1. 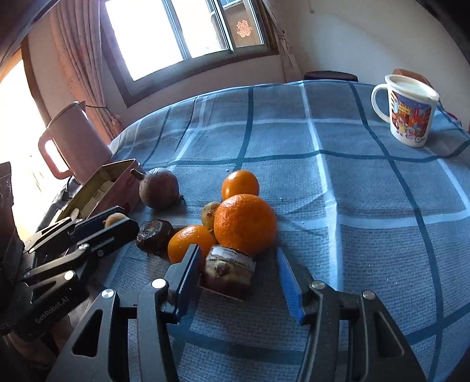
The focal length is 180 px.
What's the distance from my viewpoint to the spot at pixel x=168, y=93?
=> 105.9 cm
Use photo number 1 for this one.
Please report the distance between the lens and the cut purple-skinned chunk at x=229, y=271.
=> 9.9 cm
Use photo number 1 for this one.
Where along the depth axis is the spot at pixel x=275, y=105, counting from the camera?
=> 29.0 cm
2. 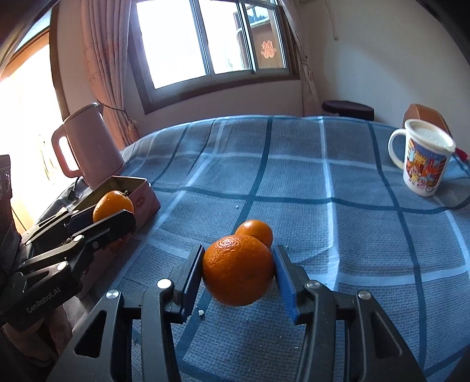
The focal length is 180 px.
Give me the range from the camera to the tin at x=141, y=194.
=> 22.6 cm
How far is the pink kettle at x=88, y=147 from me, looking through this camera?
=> 34.0 cm
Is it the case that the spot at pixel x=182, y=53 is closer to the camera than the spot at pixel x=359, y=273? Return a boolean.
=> False
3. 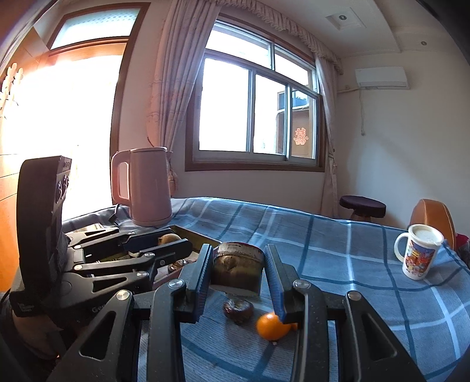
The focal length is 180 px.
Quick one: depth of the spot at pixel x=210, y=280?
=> 10.3 cm
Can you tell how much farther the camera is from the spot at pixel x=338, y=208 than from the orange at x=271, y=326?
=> 206.3 cm
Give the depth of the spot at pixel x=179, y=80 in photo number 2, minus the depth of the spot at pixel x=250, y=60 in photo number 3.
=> -29.4 cm
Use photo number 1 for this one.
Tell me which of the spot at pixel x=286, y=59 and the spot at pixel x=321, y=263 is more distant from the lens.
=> The spot at pixel x=286, y=59
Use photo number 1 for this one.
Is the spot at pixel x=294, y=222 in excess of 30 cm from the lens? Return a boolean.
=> False
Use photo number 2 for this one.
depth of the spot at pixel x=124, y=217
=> 11.5 cm
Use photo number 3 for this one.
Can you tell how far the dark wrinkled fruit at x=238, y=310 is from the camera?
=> 18.9 cm
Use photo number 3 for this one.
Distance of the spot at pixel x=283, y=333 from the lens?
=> 15.7 cm
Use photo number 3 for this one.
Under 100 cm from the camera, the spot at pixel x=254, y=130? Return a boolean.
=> False
